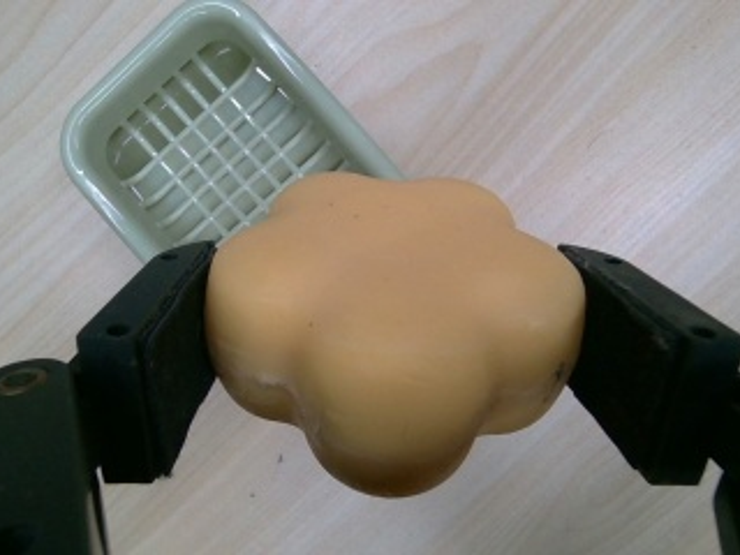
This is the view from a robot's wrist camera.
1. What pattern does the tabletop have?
Woodgrain
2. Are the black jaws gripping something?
Yes, they are.
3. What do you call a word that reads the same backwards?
A palindrome
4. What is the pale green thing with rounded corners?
It looks like a plastic soap dish with a grid inside.
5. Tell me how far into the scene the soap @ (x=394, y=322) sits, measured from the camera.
around 7.2 centimetres
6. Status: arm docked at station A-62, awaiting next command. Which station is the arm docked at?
Station A-62
